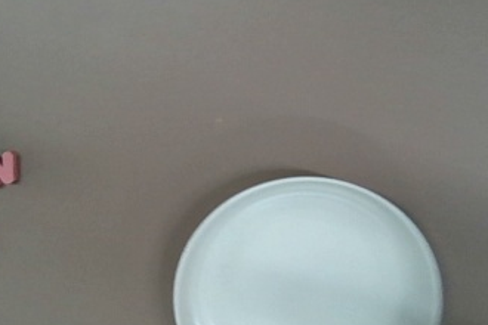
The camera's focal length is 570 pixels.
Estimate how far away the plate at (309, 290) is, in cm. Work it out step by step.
Physical span ≈ 19.9 cm
Opposite edges: (175, 298), (441, 298)
Apparent span = 441 - 175 = 266 px
Depth = focal length * physical span / apparent span = 570 * 19.9 / 266 = 42.6 cm
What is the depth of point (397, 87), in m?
0.41
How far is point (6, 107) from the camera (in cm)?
43.7
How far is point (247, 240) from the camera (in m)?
0.44
